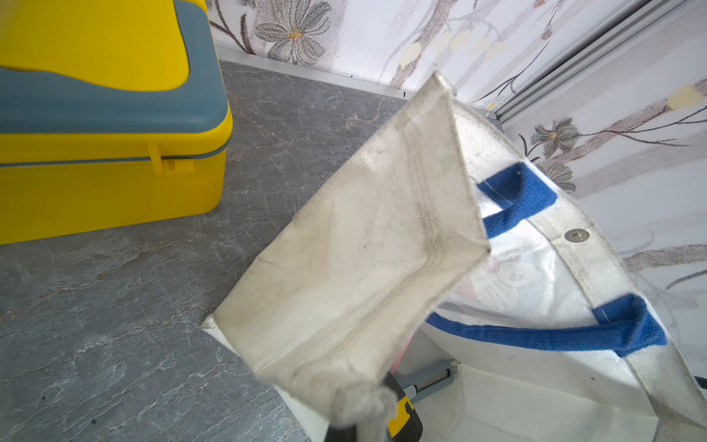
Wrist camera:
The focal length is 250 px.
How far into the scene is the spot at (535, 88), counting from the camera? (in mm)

618 mm.

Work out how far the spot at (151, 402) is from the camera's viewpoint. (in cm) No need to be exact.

20 cm.

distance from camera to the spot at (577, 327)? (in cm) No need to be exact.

16 cm.

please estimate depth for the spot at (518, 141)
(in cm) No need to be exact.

67 cm.

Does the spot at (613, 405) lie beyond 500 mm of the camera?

No.

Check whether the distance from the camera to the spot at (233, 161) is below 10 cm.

No.

